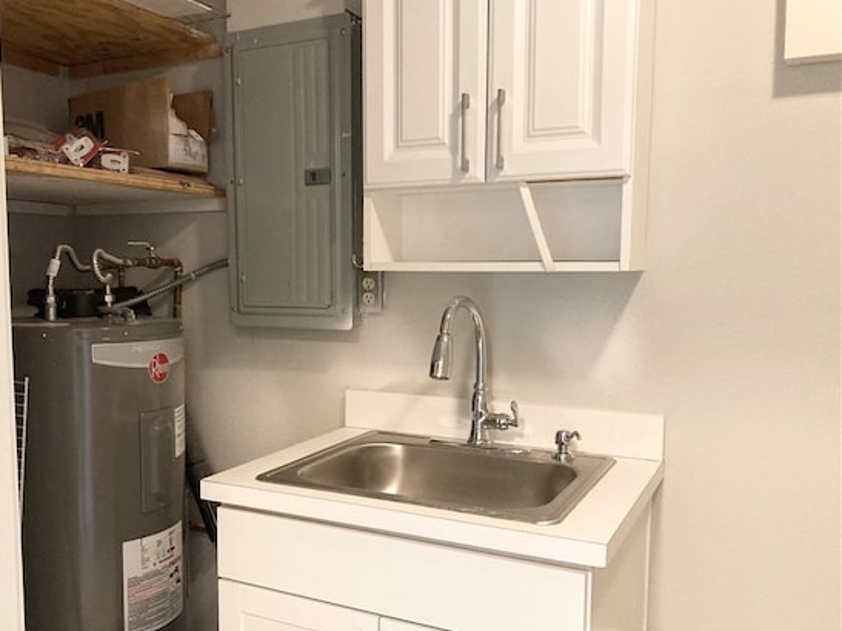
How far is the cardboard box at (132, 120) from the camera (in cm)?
205.5
